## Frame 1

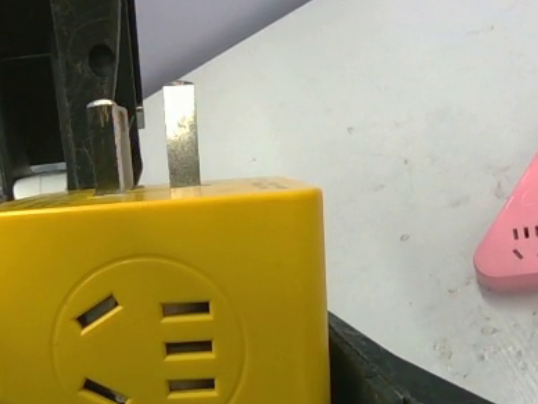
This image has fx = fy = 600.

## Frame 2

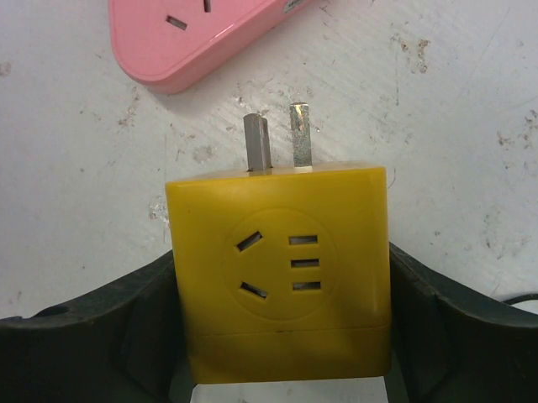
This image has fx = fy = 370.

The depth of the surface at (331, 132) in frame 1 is 60 cm.
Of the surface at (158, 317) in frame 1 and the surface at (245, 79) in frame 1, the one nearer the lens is the surface at (158, 317) in frame 1.
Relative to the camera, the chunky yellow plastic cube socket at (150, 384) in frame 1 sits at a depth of 9 cm.
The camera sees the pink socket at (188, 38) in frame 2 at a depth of 14 cm.
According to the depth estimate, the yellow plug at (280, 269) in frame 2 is 9 cm from the camera.
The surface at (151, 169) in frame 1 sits 68 cm from the camera.
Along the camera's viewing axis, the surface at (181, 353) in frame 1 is 9 cm out.
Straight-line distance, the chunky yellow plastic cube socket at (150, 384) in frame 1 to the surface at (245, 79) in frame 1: 64 cm.
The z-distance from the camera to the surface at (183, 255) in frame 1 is 9 cm.
